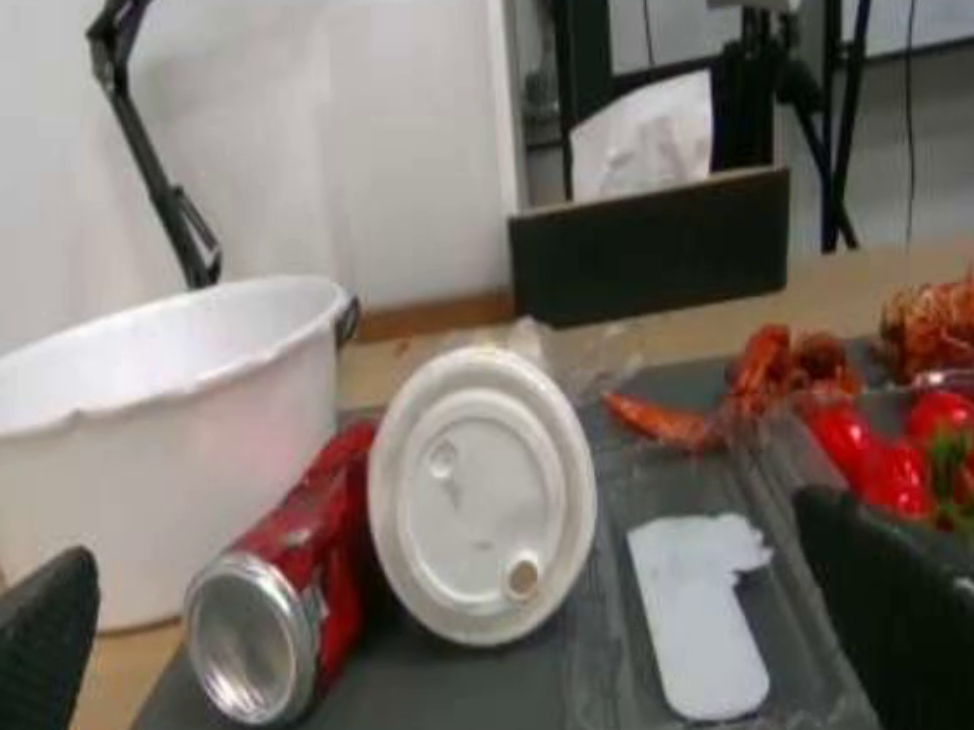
Question: Set the gripper width for the white-lidded blue paper cup @ [479, 491]: how wide is it? Tell me briefly.
Answer: The estimated width of the white-lidded blue paper cup @ [479, 491] is 8.9 centimetres.

